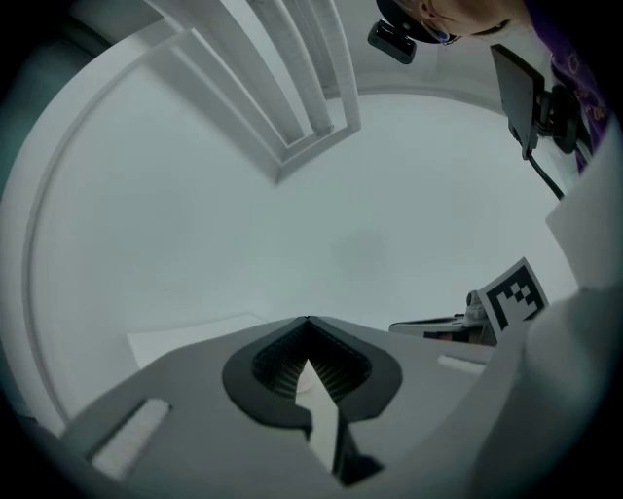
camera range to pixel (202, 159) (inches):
17.1
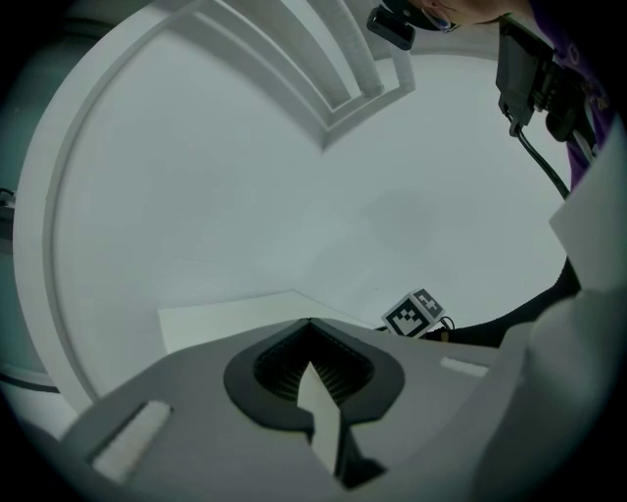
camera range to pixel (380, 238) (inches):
23.2
